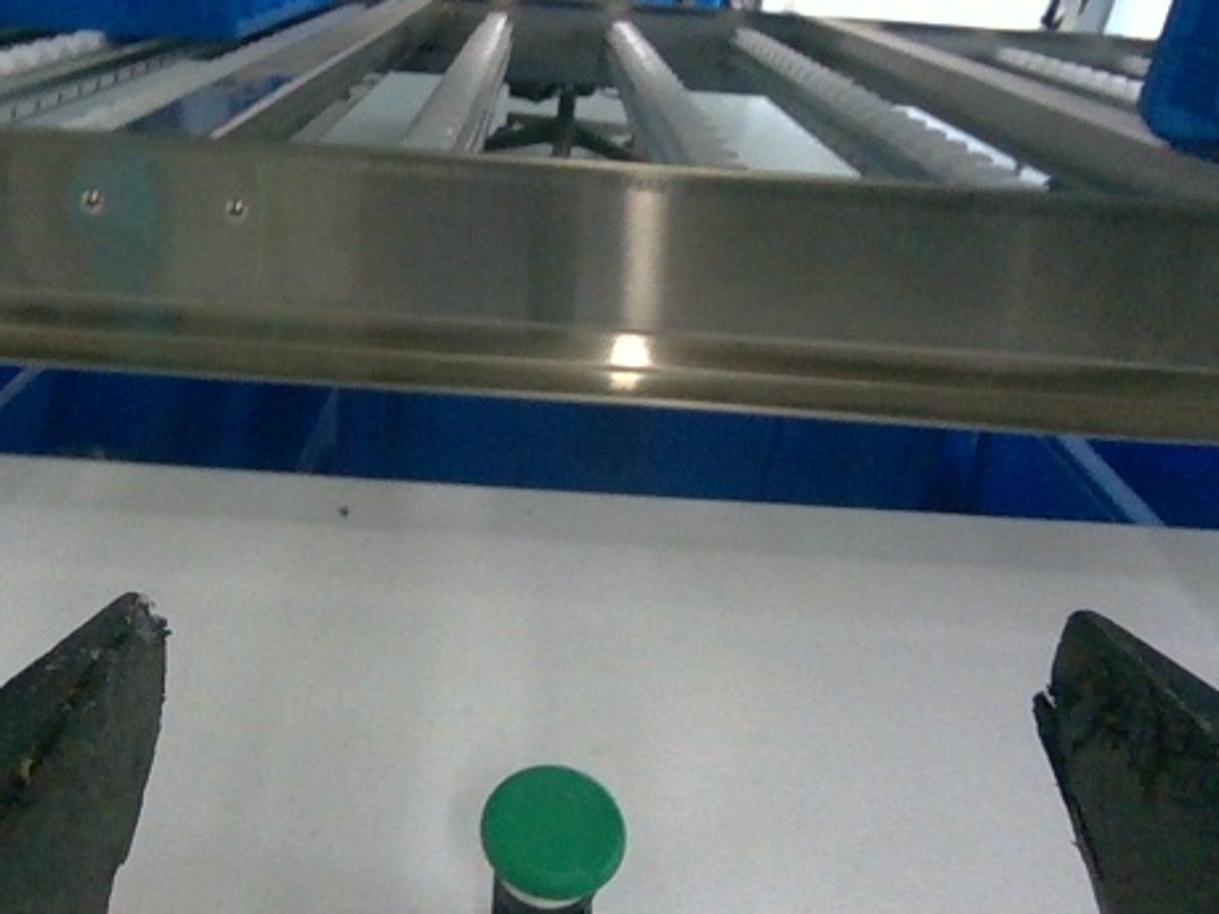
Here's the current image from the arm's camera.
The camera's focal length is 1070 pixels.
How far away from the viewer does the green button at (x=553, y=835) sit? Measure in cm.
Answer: 27.5
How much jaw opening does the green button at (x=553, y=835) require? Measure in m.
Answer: 0.038
